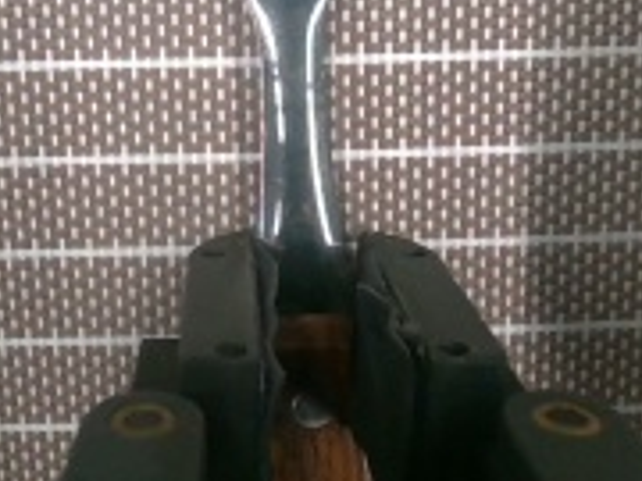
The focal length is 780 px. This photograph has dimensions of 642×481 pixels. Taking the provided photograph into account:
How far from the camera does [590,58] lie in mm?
110

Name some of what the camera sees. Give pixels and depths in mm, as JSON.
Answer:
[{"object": "fork", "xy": [294, 90], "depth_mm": 94}]

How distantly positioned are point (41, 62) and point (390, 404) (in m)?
0.06

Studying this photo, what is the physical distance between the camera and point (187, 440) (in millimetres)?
66

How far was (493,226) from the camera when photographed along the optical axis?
0.369 ft

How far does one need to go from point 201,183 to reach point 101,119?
16 mm

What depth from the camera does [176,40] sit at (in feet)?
0.34

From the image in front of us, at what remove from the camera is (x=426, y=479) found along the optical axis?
7.7cm

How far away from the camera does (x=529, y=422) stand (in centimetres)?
7.1

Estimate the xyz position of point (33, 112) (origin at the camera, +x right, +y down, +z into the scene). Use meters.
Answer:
(-0.039, -0.017, 0.102)

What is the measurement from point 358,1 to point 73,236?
0.05m

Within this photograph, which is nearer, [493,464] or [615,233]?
[493,464]

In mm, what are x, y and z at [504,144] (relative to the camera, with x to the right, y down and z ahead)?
(25, -13, 111)

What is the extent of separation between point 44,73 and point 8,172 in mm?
15

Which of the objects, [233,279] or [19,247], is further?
[19,247]

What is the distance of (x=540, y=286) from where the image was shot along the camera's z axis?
115 mm

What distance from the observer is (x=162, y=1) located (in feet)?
0.33

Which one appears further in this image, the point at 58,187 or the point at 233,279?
the point at 58,187
